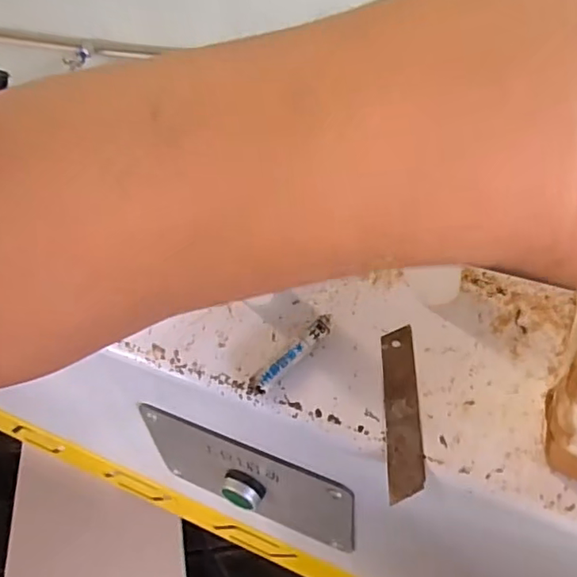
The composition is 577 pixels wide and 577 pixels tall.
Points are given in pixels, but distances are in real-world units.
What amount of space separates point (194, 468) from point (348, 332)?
0.155m

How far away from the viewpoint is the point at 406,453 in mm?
269

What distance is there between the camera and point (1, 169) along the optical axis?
0.191 meters

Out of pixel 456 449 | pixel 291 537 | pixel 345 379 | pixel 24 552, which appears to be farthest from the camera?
pixel 24 552

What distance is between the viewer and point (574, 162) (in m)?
0.084

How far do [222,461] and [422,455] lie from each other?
14.4cm

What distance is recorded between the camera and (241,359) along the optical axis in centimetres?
31.7

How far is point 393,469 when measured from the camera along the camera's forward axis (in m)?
0.265

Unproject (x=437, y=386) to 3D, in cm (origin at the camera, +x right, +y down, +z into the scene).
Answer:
(7.8, 5.2, 29.5)

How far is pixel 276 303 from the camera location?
1.126ft

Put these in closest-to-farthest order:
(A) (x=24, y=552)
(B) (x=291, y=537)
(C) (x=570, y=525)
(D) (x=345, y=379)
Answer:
(C) (x=570, y=525) < (D) (x=345, y=379) < (B) (x=291, y=537) < (A) (x=24, y=552)

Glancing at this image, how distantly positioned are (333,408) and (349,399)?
0.035ft

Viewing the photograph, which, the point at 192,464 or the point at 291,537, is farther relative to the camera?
the point at 291,537

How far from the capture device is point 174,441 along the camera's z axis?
38.0 centimetres

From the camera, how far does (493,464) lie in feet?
0.863

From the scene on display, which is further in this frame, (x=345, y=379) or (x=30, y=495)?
(x=30, y=495)

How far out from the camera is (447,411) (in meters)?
0.284

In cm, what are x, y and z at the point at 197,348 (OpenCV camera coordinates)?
(-5.3, 3.5, 32.6)

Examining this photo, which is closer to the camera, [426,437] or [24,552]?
[426,437]

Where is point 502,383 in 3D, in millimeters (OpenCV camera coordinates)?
(112, 50, 292)

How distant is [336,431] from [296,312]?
82 mm
